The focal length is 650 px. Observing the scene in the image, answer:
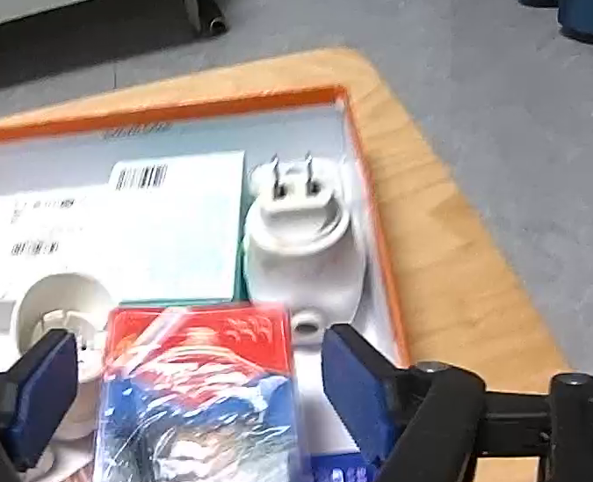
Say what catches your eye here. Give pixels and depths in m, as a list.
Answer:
- tray (158, 117): 0.339 m
- white cap (61, 310): 0.235 m

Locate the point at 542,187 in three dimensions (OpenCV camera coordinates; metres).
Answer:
(0.362, -0.071, 0.912)

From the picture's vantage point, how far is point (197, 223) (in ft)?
0.937

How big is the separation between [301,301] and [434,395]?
161 mm

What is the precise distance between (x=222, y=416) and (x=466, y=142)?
905 millimetres

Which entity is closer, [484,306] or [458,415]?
[458,415]

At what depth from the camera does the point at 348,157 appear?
1.046 feet

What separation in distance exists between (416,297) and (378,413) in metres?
0.190

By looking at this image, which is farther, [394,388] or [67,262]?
[67,262]

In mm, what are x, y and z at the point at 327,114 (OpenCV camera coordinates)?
(17, -66, 342)

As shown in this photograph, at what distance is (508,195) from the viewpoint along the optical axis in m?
0.908

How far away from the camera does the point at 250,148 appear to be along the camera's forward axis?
0.347 m

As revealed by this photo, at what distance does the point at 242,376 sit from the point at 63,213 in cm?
16.2

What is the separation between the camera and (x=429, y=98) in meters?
1.119

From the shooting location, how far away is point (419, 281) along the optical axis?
0.297 meters

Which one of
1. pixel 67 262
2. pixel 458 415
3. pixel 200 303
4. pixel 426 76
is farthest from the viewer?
pixel 426 76

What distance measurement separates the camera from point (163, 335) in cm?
20.2

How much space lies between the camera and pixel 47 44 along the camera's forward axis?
1441mm
